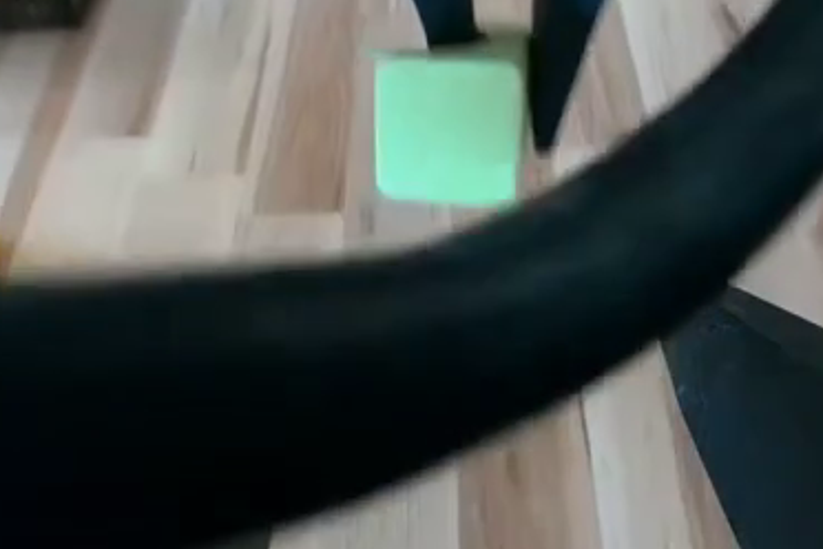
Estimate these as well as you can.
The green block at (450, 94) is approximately one inch in width.
